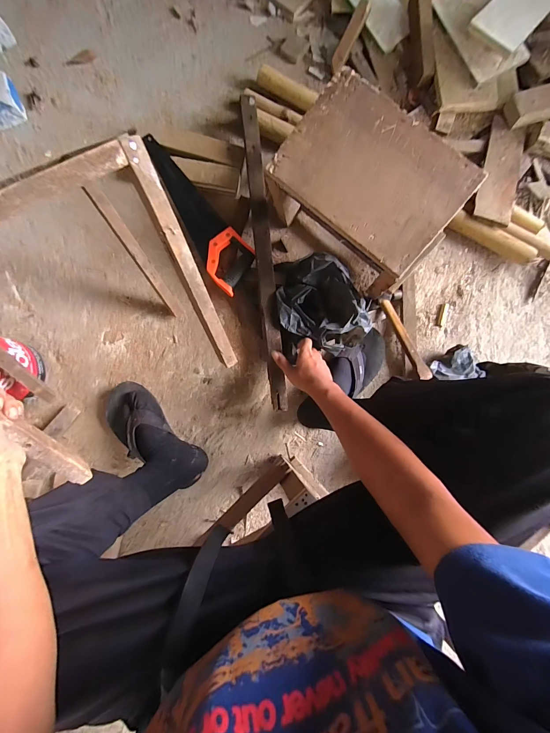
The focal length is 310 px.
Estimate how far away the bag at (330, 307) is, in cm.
69.5
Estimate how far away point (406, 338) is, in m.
0.713
